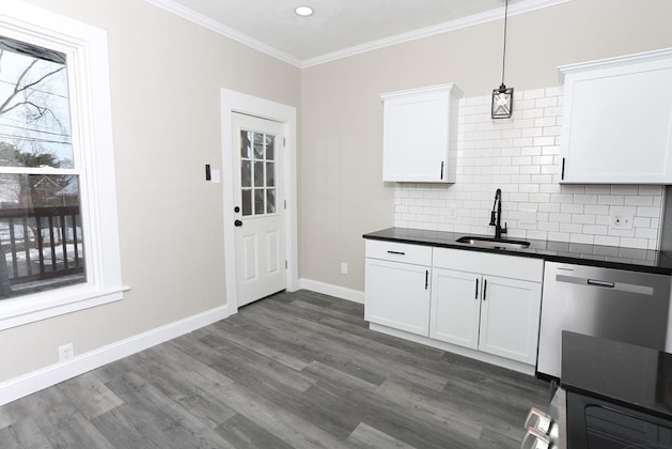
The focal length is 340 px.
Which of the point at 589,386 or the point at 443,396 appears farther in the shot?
the point at 443,396

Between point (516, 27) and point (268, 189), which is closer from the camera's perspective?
point (516, 27)

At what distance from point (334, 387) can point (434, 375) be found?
74 cm

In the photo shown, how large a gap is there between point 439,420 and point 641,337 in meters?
1.32

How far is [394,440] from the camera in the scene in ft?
6.09

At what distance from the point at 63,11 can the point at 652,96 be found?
153 inches

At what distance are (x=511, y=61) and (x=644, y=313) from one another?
2153 mm

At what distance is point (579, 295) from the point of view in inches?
86.5

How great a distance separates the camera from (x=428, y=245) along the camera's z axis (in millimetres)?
2777

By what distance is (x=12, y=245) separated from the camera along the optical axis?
224 centimetres

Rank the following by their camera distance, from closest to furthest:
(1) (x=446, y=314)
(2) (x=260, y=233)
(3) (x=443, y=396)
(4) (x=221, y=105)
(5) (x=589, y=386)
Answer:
(5) (x=589, y=386), (3) (x=443, y=396), (1) (x=446, y=314), (4) (x=221, y=105), (2) (x=260, y=233)

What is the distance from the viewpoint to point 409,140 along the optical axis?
10.2ft

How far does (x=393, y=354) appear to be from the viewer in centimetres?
278

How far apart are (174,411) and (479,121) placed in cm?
325

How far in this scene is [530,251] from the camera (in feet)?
7.84

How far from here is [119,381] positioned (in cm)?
240

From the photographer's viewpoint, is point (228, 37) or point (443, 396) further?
point (228, 37)

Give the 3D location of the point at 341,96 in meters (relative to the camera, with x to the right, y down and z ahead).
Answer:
(0.06, -1.48, 3.91)

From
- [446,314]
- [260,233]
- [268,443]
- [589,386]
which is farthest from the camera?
[260,233]

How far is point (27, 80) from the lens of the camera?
88.1 inches

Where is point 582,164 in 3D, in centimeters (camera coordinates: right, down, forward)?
(176, -43, 240)

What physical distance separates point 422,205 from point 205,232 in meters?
2.17

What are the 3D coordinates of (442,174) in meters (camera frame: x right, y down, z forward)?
(0.95, -0.44, 2.99)
